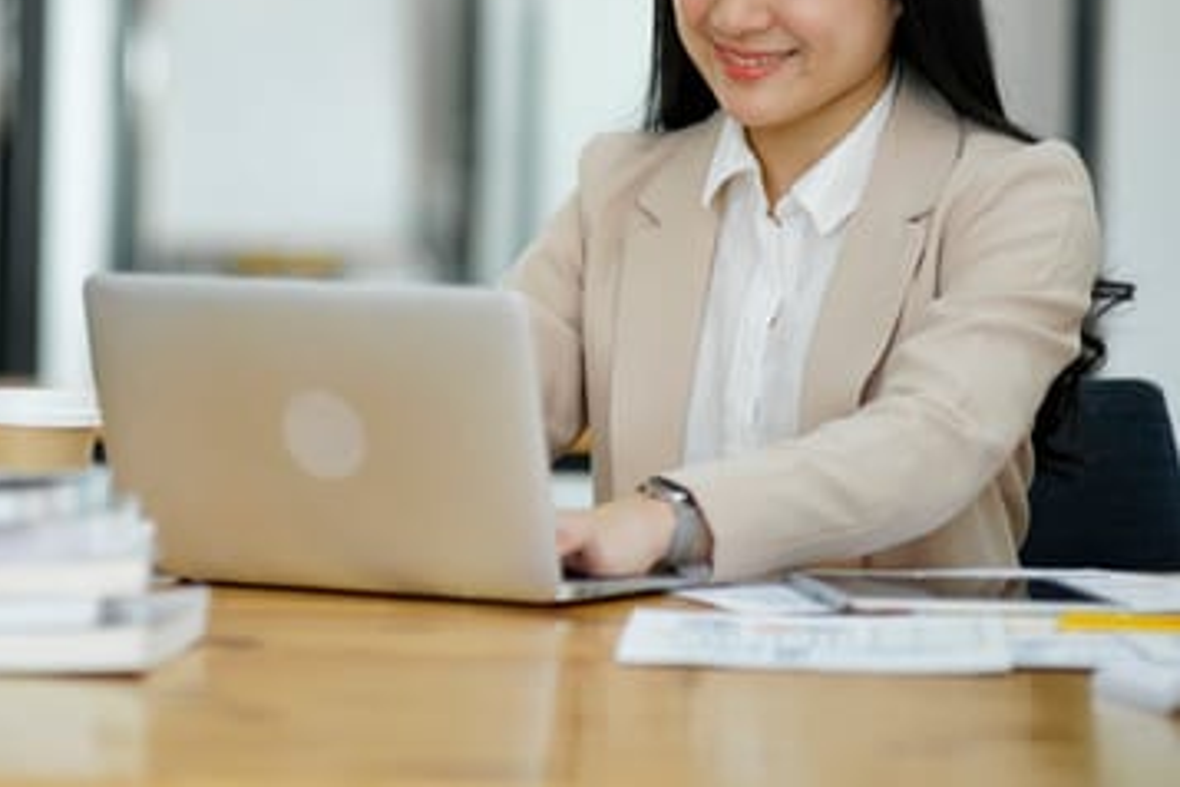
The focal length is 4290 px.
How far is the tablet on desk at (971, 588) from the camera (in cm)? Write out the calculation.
Opposite edges: (801, 590), (1087, 592)
Real size: about 19.5 cm
Apparent size = sqrt((1087 - 801)^2 + (592 - 590)^2) = 286 px
Depth = focal length * real size / apparent size = 4290 * 19.5 / 286 = 292.5 cm
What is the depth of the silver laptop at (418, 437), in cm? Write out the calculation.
Opposite edges: (157, 553), (679, 584)
Real size: about 34.5 cm
Apparent size = sqrt((679 - 157)^2 + (584 - 553)^2) = 523 px
Depth = focal length * real size / apparent size = 4290 * 34.5 / 523 = 283.0 cm
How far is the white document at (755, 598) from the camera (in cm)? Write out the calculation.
Opposite edges: (674, 594), (835, 609)
Real size: about 10.9 cm
Apparent size = sqrt((835 - 674)^2 + (609 - 594)^2) = 162 px
Depth = focal length * real size / apparent size = 4290 * 10.9 / 162 = 288.6 cm
